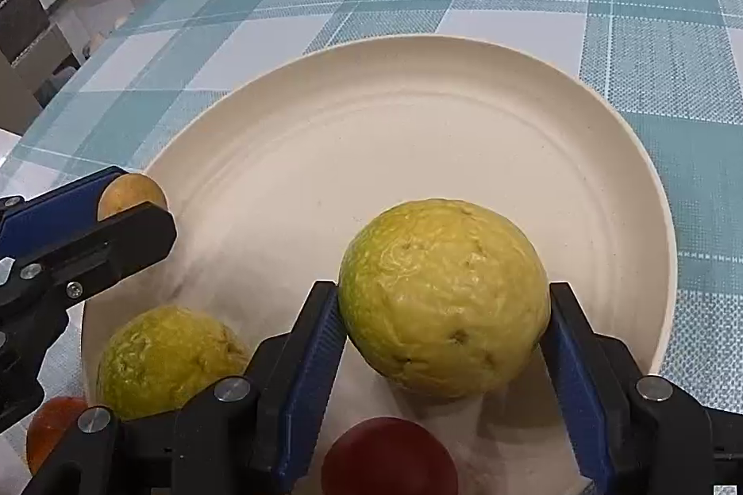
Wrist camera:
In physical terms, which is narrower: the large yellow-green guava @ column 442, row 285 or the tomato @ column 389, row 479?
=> tomato
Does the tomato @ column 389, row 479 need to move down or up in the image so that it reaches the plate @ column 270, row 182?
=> up
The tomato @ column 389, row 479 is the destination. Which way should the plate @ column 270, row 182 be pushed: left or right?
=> right
